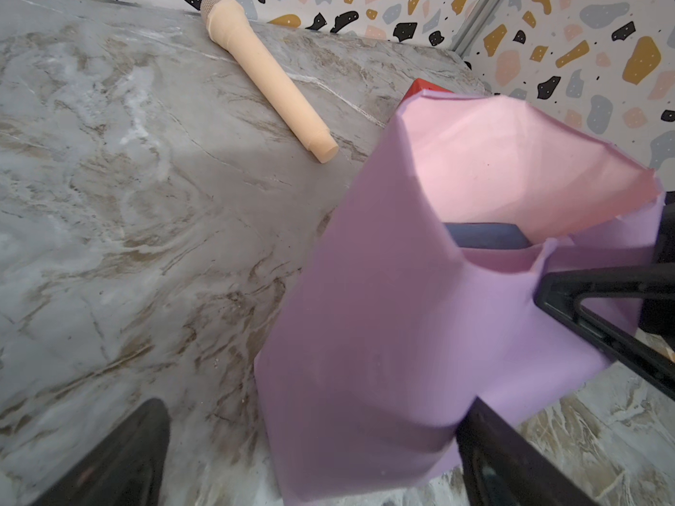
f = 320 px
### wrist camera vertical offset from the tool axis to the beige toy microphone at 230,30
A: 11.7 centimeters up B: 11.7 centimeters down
A

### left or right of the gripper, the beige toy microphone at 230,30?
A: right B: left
B

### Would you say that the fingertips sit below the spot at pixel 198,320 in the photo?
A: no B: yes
B

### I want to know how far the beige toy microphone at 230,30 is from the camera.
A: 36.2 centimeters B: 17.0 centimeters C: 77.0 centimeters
A

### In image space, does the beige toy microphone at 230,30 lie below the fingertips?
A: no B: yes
A

